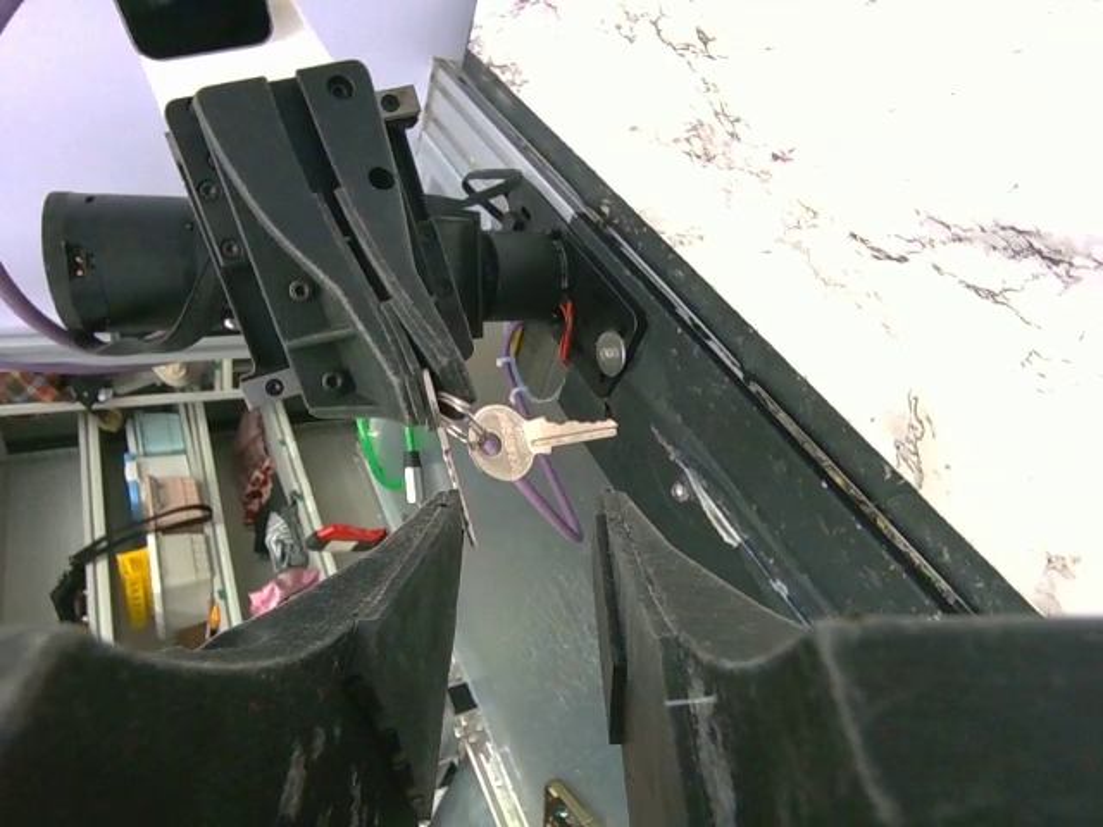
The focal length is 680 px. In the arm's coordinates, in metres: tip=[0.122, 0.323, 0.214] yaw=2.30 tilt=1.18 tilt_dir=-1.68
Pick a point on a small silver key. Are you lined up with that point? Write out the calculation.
Small silver key: at (523, 438)
Where the gripper would land if lowered vertically: (994, 431)
Gap right in the picture ≈ -0.018 m
Gap up in the picture ≈ 0.012 m
Picture right, in the arm's axes = (cos(yaw), sin(yaw)) = (cos(2.30), sin(2.30)) = (-0.666, 0.746)
Picture up, in the arm's axes = (-sin(yaw), cos(yaw)) = (-0.746, -0.666)
Move = gap right × picture right + gap up × picture up = -0.018 × (-0.666, 0.746) + 0.012 × (-0.746, -0.666) = (0.003, -0.021) m
Target = tip + move = (0.122, 0.323) + (0.003, -0.021) = (0.125, 0.302) m
Length of the move = √(0.003² + (-0.021)²) = 0.021 m
Lined up (within 0.02 m)? 0.021 ≥ 0.02, so no
